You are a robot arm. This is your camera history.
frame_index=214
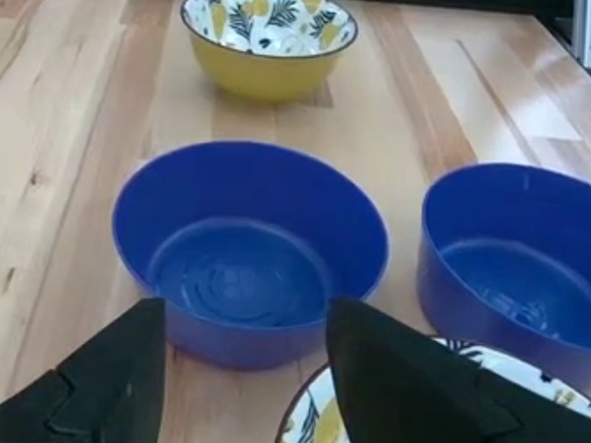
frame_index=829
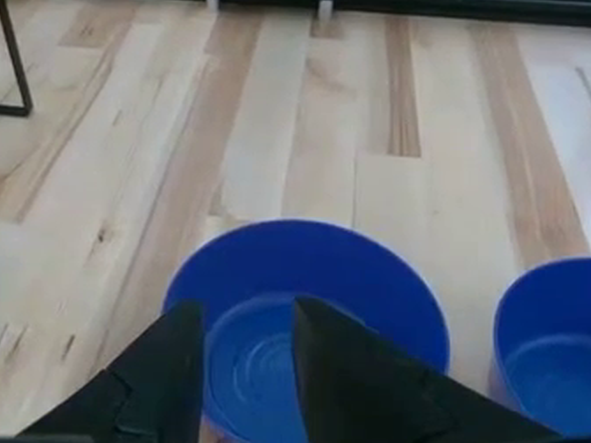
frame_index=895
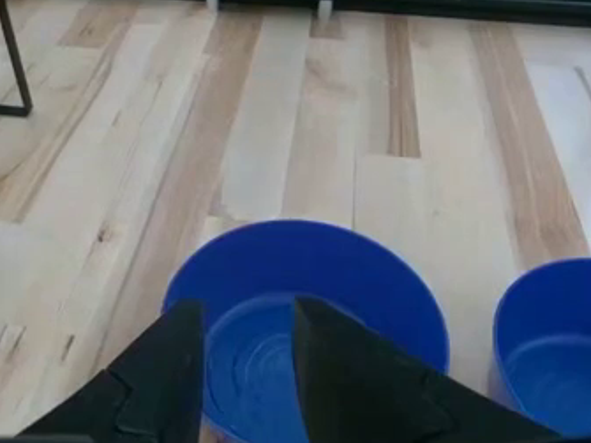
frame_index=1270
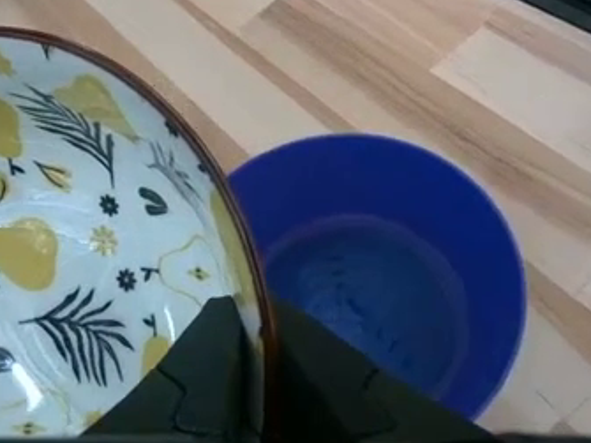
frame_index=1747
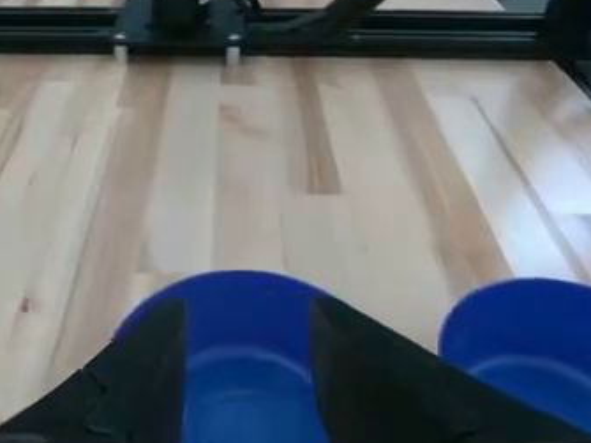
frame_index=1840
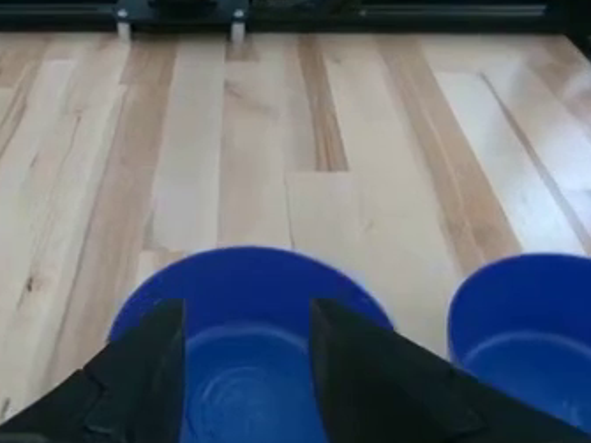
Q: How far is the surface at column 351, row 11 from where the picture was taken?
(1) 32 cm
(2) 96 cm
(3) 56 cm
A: 3
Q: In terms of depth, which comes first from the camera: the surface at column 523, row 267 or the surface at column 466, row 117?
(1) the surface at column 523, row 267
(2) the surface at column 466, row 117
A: 1
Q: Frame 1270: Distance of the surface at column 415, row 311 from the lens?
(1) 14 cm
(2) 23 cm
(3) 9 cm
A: 2
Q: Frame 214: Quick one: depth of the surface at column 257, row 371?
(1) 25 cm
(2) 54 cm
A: 1
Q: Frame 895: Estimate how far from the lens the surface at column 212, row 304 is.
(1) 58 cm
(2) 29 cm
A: 2
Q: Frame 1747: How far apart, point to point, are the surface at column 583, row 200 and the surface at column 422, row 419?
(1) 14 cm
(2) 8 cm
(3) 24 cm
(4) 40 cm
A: 4
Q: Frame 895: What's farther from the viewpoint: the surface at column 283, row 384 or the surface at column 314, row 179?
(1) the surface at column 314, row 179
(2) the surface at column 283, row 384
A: 1
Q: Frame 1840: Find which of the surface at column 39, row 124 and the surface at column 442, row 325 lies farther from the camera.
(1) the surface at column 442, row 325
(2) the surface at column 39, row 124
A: 2
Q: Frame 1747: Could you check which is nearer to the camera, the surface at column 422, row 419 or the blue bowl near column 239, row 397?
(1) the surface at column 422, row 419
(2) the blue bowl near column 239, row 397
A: 1
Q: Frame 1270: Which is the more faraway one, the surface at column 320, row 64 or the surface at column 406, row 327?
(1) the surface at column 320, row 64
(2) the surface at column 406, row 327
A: 1
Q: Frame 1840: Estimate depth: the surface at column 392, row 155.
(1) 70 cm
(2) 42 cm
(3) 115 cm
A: 2
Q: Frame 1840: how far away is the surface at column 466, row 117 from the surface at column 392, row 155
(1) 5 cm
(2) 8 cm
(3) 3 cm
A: 2
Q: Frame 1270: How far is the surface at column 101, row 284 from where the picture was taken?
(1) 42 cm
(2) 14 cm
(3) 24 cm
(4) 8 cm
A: 2
